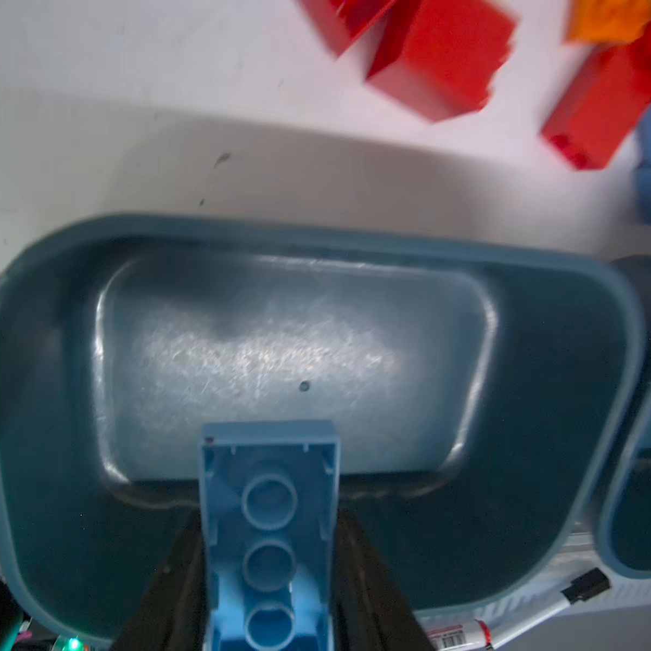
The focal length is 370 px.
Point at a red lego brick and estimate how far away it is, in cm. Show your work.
Location: (610, 93)
Opposite edges: (570, 84), (633, 129)
Span in the image = √((633 - 570)² + (129 - 84)²) = 77 px
Physical span ≈ 3.5 cm
Distance = focal length · physical span / span in the image = 370 · 3.5 / 77 = 16.8 cm
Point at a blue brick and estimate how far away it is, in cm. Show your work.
Location: (270, 473)
Opposite edges: (204, 535), (332, 535)
Span in the image = 332 - 204 = 128 px
Physical span ≈ 2.9 cm
Distance = focal length · physical span / span in the image = 370 · 2.9 / 128 = 8.4 cm
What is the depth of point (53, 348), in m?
0.146
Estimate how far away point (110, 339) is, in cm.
17.1
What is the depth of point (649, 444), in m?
0.261
